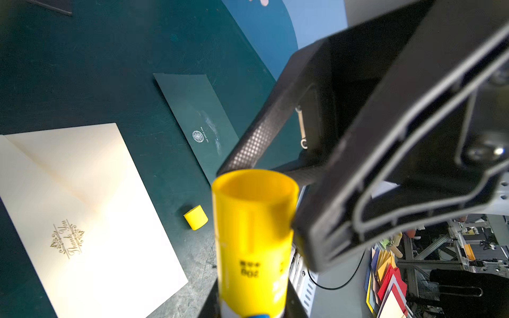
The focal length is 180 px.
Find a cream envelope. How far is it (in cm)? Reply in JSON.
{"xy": [75, 195], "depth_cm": 18.9}
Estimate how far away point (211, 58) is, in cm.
37.3
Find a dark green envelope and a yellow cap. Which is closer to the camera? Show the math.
Dark green envelope: pixel (188, 91), depth ≈ 31.4 cm
Yellow cap: pixel (197, 219), depth ≈ 24.8 cm
Comparison: 24.8 < 31.4
Closer to the camera: yellow cap
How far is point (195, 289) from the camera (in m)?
0.238
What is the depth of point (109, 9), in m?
0.266
